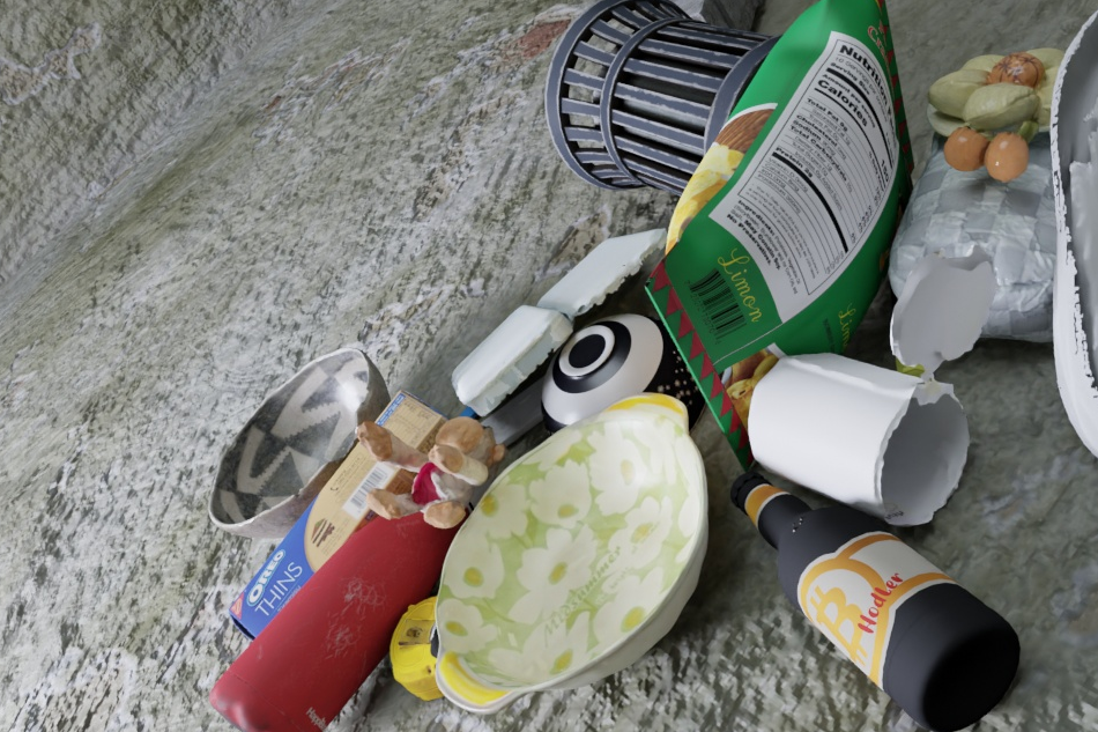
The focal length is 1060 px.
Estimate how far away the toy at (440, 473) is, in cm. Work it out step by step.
Opposite edges: (364, 446), (504, 446)
Actual size ≈ 9.4 cm
Size in the image = 504 - 364 = 140 px
Distance from the camera = focal length * actual size / size in the image = 1060 * 9.4 / 140 = 71.2 cm
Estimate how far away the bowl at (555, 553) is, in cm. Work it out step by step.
Opposite edges: (678, 400), (451, 702)
Actual size ≈ 22.5 cm
Size in the image = sqrt((678 - 451)^2 + (702 - 400)^2) = 378 px
Distance from the camera = focal length * actual size / size in the image = 1060 * 22.5 / 378 = 63.1 cm
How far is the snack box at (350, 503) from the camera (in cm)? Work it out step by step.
Opposite edges: (429, 406), (244, 633)
Actual size ≈ 21.7 cm
Size in the image = sqrt((429 - 244)^2 + (633 - 406)^2) = 293 px
Distance from the camera = focal length * actual size / size in the image = 1060 * 21.7 / 293 = 78.5 cm
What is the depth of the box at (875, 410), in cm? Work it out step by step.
Opposite edges: (926, 259), (926, 524)
Actual size ≈ 14.0 cm
Size in the image = 524 - 259 = 265 px
Distance from the camera = focal length * actual size / size in the image = 1060 * 14.0 / 265 = 56.0 cm
